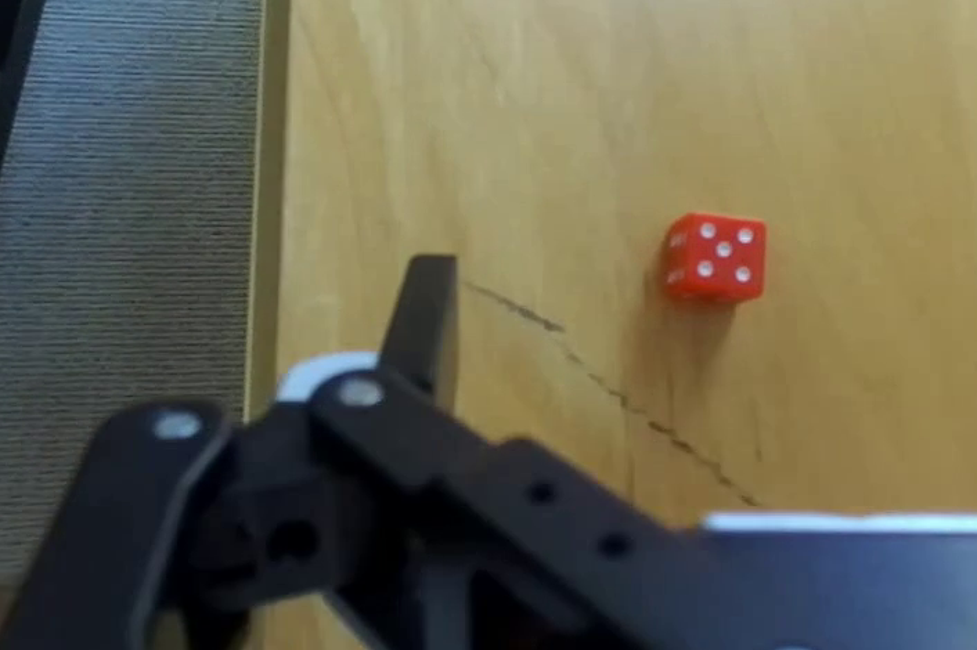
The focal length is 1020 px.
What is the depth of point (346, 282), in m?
0.199
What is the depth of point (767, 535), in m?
0.095
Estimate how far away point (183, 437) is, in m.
0.104
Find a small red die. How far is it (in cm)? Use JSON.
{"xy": [713, 263], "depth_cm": 19.5}
